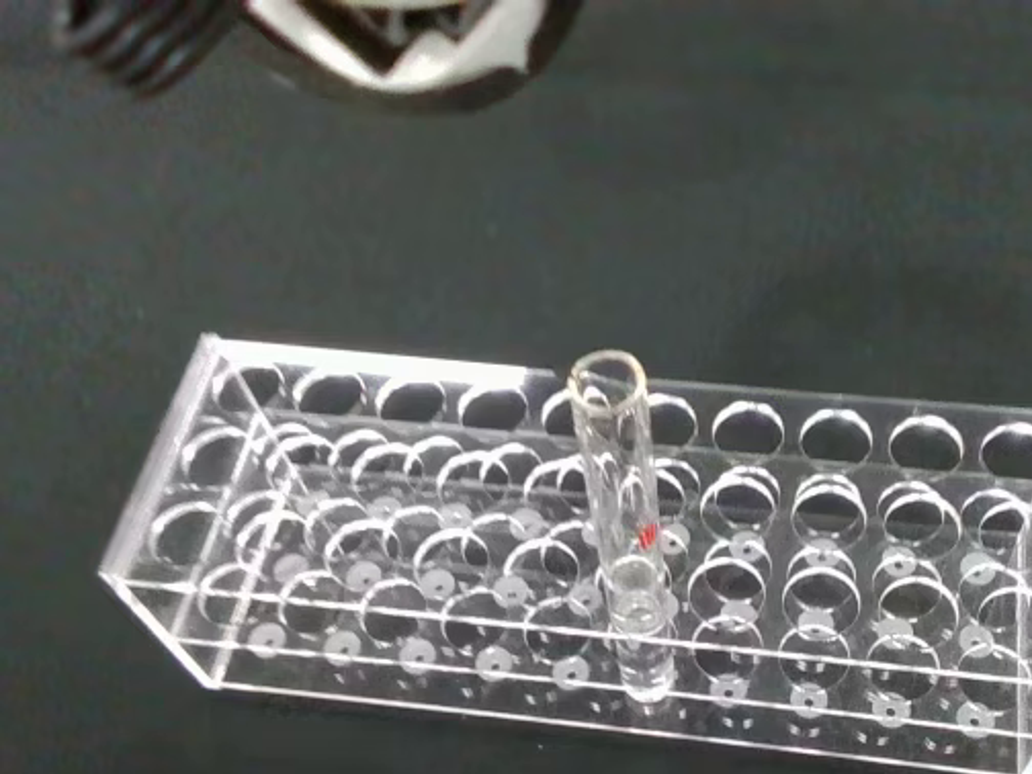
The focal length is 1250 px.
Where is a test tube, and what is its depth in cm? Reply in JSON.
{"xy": [607, 379], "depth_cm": 25.7}
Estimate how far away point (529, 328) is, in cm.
45.4
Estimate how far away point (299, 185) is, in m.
0.50
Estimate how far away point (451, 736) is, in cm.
37.2
